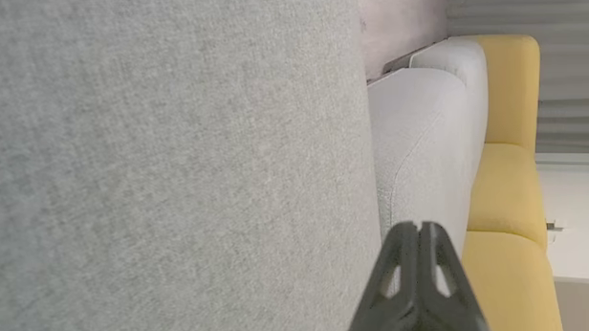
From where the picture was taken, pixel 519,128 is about 261.8 cm away.
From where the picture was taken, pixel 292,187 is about 23.8 cm away.
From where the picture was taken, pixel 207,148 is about 17.9 cm away.
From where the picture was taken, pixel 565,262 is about 189.2 cm away.
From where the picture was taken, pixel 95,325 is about 13.7 cm away.
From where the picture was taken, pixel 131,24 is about 15.0 cm away.
